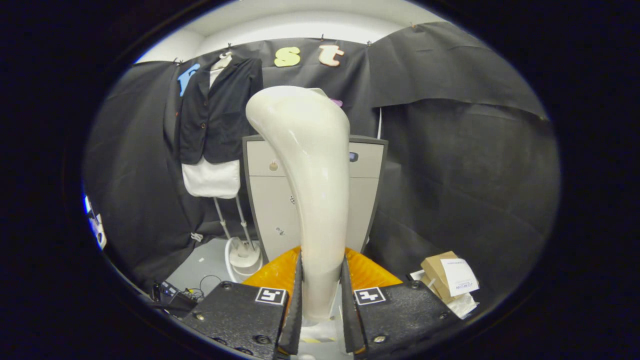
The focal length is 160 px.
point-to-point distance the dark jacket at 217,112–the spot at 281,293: 75.5 cm
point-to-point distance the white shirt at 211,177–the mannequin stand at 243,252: 75.1 cm
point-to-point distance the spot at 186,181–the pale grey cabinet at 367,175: 82.4 cm
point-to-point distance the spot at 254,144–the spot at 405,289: 59.7 cm
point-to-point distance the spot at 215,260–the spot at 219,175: 109.0 cm
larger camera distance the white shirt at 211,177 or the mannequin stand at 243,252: The mannequin stand
